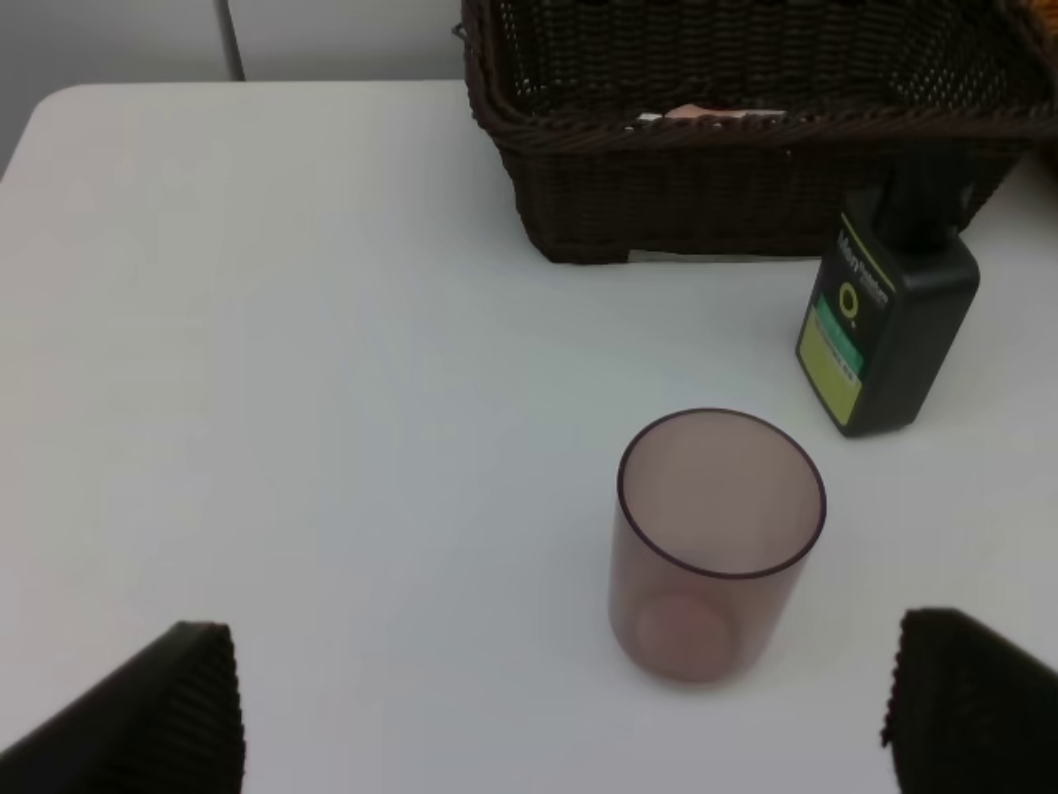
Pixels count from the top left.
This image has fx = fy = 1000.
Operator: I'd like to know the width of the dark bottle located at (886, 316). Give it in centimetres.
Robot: roughly 6.8 centimetres
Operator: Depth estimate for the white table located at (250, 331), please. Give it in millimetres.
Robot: roughly 497 millimetres
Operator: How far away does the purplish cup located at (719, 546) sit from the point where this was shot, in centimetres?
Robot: roughly 39.6 centimetres
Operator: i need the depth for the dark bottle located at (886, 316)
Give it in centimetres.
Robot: roughly 40.3 centimetres
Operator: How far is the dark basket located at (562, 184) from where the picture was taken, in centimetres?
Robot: roughly 47.9 centimetres
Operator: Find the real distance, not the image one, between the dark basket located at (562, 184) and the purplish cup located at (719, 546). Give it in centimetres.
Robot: roughly 19.0 centimetres
